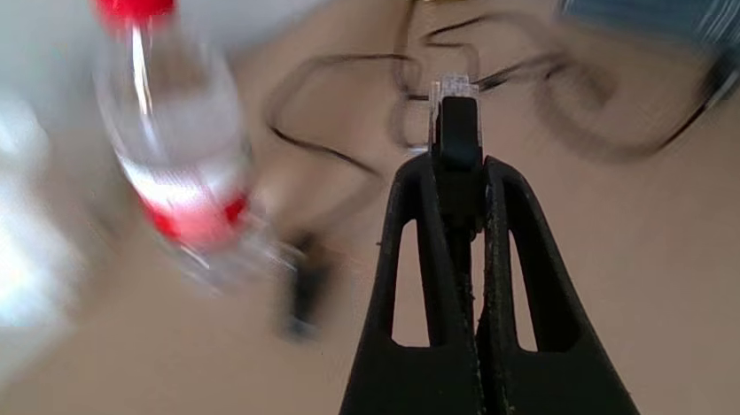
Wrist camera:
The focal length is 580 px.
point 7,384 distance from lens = 34 cm
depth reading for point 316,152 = 46 cm
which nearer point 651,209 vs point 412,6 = point 651,209
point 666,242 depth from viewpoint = 41 cm
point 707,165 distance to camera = 46 cm
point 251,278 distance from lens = 38 cm
